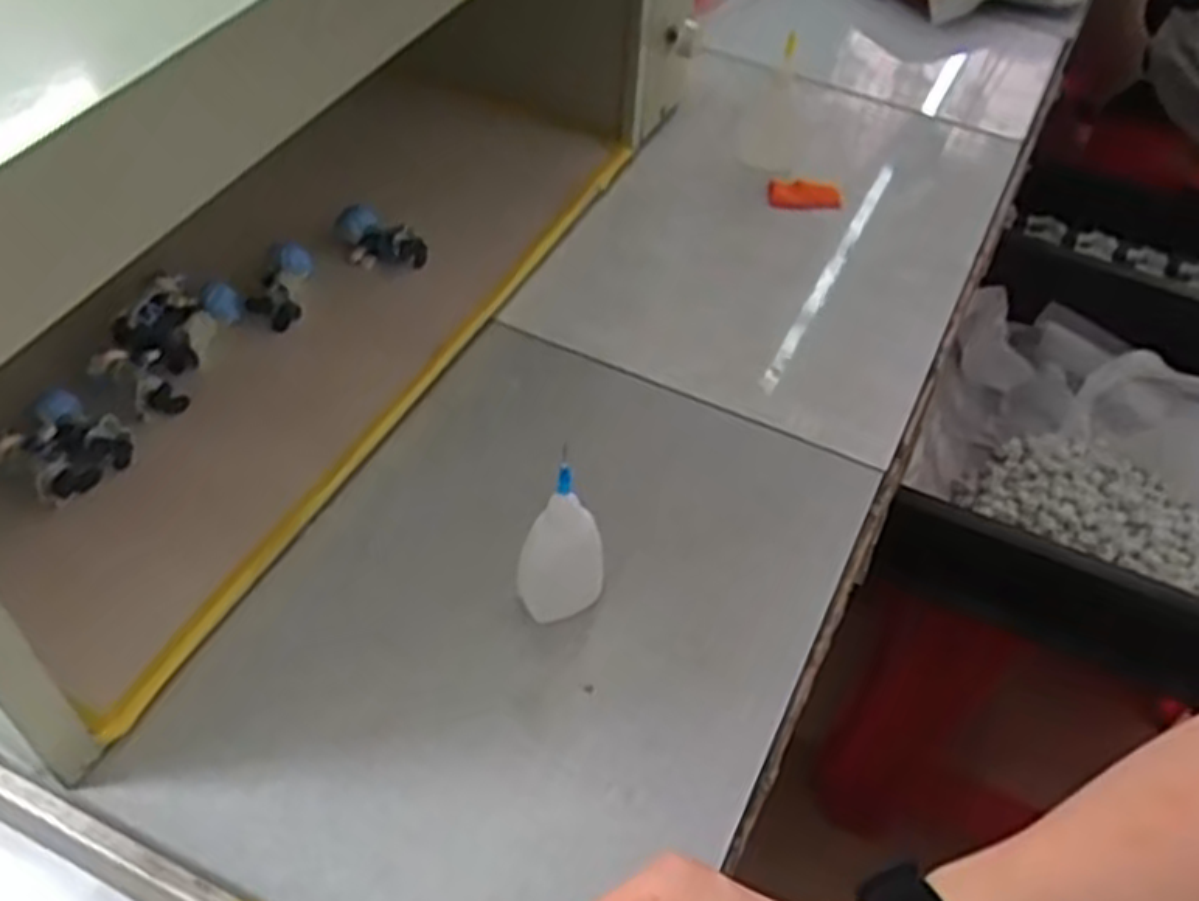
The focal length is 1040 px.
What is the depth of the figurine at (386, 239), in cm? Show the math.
Endpoints: (335, 221), (425, 264)
Actual span ≈ 6.6 cm
Span in the image = √((425 - 335)² + (264 - 221)²) = 100 px
Depth = focal length · actual span / span in the image = 1040 · 6.6 / 100 = 68.6 cm
